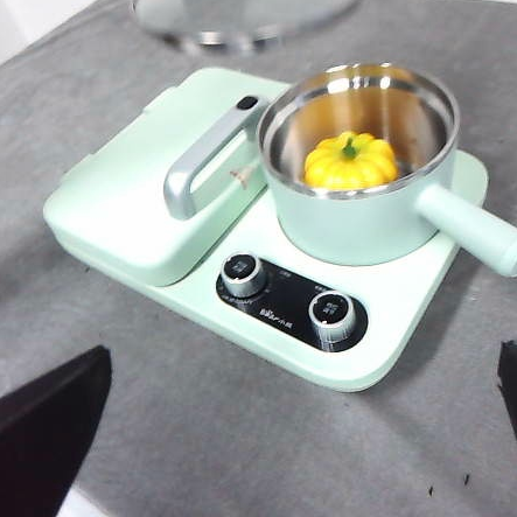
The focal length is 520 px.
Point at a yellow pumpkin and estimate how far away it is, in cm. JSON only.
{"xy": [348, 161], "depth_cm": 43.4}
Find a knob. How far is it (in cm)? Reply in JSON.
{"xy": [244, 278], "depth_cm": 41.0}
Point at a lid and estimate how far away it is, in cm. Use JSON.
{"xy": [106, 214], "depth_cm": 46.1}
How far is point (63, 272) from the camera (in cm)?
54.9
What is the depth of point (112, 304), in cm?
51.1
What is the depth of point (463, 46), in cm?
69.3
